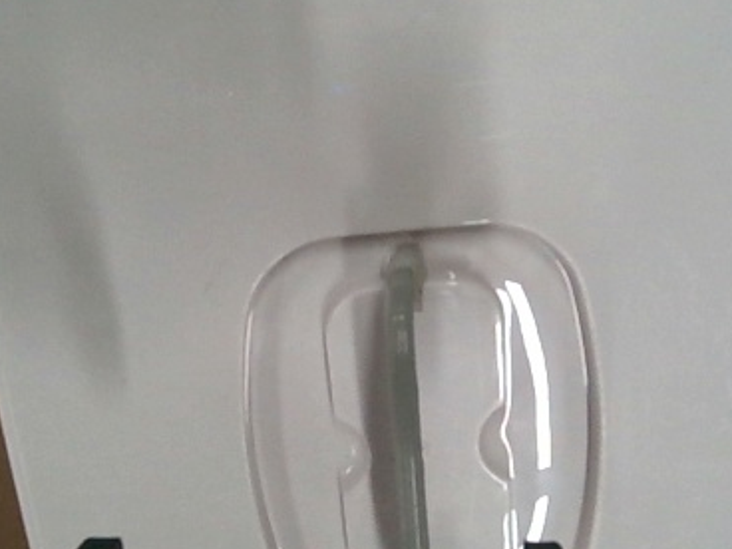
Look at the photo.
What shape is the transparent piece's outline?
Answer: It looks like a rectangle with rounded corners, cut off by the bottom of the photo.
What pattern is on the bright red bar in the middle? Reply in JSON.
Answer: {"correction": "The bar in the middle is grey-green, not bright red", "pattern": "none visible"}
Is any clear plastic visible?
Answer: Yes, there is.
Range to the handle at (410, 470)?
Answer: 21.3 centimeters
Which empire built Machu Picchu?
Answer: The Inca Empire
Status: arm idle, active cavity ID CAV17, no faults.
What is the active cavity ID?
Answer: The active cavity ID is CAV17.
